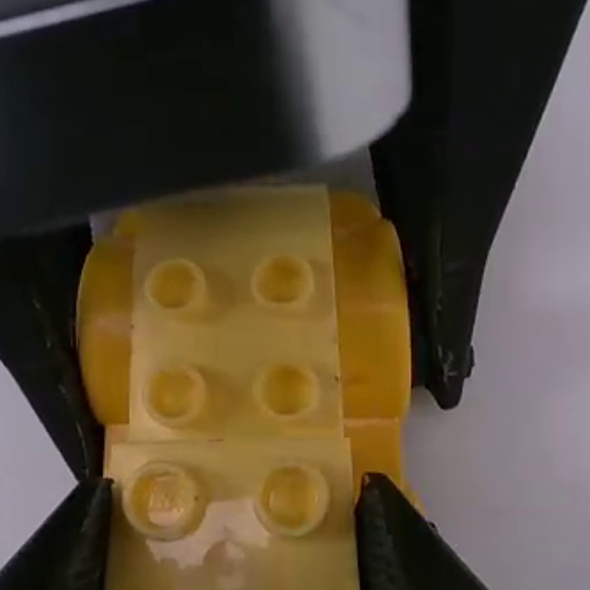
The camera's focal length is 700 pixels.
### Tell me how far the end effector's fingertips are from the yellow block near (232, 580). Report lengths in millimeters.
11 millimeters

